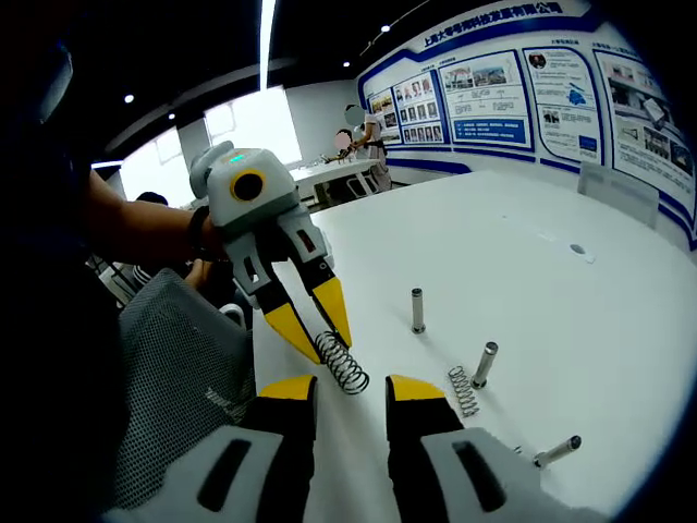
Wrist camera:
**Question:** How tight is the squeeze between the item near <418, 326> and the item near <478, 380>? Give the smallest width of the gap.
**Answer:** 8.6 centimeters

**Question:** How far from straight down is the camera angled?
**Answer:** 61°

